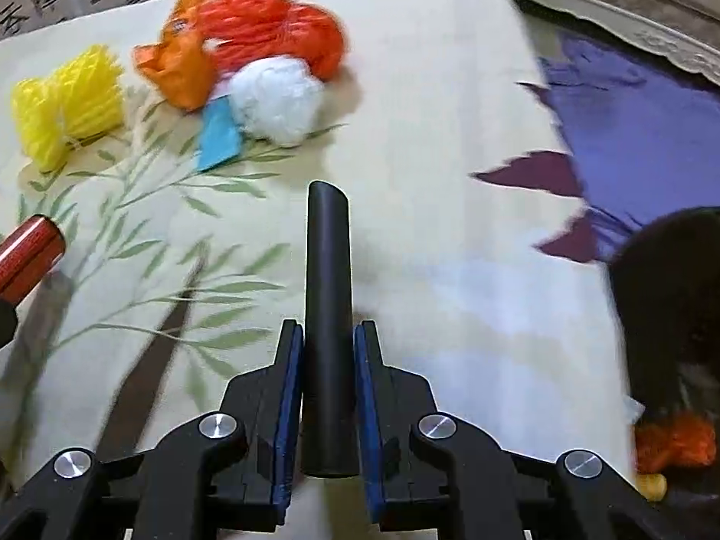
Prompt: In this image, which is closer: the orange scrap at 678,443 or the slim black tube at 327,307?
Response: That would be the slim black tube.

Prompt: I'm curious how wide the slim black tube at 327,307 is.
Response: Best guess: 1.3 cm.

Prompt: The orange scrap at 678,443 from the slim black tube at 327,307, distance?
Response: Estimated: 35.4 cm.

